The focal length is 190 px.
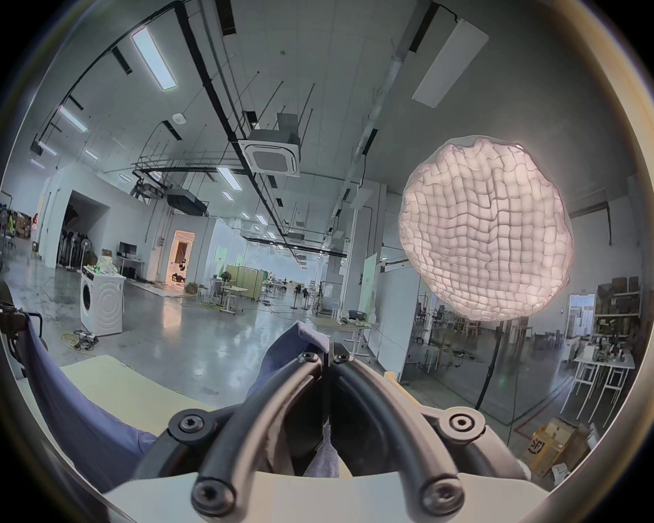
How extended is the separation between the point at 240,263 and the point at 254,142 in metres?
5.271

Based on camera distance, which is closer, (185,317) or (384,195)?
(185,317)

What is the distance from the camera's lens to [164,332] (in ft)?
8.082

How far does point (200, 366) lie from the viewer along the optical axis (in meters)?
1.989

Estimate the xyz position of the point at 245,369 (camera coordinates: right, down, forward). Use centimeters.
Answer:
(-118.0, 155.7, 234.4)

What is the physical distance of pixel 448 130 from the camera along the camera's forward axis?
3.129 m

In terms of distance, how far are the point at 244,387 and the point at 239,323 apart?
9.648ft

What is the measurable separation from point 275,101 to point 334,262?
540.9cm

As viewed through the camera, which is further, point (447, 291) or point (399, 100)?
point (399, 100)

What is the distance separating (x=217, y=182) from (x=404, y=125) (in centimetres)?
683.1

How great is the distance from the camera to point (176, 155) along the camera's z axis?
5.030m

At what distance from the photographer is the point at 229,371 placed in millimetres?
2155

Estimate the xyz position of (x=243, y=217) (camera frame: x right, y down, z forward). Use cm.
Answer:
(-344.6, -182.5, 736.3)

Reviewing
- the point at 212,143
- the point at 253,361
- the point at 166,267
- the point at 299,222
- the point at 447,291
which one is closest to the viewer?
the point at 447,291

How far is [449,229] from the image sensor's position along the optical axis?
2.266ft

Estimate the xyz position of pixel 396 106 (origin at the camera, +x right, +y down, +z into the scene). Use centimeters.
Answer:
(145.3, -323.7, 301.7)

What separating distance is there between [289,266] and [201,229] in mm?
3697

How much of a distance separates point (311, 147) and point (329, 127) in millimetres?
997

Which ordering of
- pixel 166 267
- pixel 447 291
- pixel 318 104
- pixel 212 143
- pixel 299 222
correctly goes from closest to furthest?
1. pixel 447 291
2. pixel 318 104
3. pixel 212 143
4. pixel 166 267
5. pixel 299 222

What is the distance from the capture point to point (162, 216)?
5575 mm

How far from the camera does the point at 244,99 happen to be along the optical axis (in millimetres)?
3307

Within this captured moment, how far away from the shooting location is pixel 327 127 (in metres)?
4.179
